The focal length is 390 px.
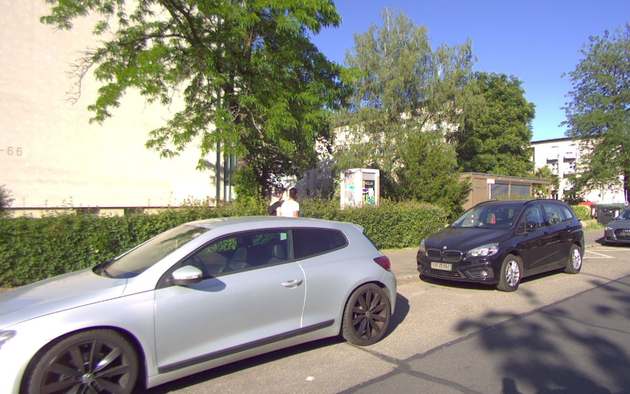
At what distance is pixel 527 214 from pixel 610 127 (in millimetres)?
33333

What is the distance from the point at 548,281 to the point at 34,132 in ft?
56.5

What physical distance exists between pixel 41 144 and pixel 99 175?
2.11 metres

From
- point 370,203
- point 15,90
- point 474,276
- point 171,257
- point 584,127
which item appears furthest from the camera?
point 584,127

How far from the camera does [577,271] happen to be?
8199 millimetres

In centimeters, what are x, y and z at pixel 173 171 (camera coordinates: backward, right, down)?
(-1788, -632, -109)

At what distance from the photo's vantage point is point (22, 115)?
14842mm

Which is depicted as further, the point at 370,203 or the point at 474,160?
the point at 474,160

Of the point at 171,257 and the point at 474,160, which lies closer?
the point at 171,257

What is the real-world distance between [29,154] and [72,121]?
6.07ft

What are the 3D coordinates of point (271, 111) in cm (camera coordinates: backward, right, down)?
(-1083, -119, -227)

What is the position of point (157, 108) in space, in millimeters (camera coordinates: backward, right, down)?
(-17491, -6858, -3709)

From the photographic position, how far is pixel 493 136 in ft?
115

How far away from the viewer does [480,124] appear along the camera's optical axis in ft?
114

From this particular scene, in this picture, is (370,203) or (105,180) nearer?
(370,203)

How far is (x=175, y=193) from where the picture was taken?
17938mm

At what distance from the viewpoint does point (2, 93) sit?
47.7ft

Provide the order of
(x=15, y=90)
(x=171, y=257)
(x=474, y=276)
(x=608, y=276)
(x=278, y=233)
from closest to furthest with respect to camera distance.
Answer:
(x=171, y=257) < (x=278, y=233) < (x=474, y=276) < (x=608, y=276) < (x=15, y=90)

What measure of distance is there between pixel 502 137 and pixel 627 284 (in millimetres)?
29141

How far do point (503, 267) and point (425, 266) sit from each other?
133cm

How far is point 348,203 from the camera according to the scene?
1131cm

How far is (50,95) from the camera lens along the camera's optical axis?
15.3 metres

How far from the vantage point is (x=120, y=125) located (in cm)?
1665
